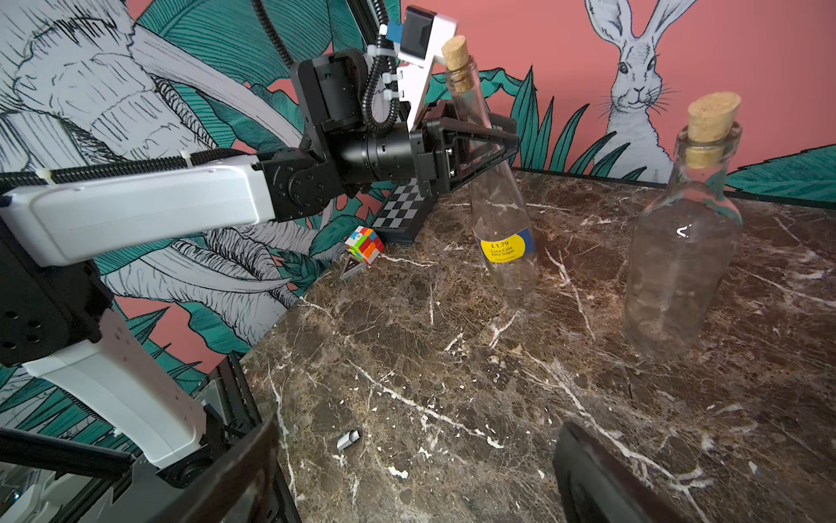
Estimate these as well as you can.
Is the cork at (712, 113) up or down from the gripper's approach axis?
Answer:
up
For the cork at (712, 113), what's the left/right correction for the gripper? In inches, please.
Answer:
6.8 to the right
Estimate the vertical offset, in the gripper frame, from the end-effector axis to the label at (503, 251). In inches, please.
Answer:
2.3 down
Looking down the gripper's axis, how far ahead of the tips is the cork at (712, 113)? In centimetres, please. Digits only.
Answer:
12.9
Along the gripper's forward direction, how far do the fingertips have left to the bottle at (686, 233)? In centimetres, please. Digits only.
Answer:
14.0
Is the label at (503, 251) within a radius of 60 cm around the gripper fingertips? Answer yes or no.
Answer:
yes
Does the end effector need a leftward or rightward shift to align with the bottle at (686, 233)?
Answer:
right
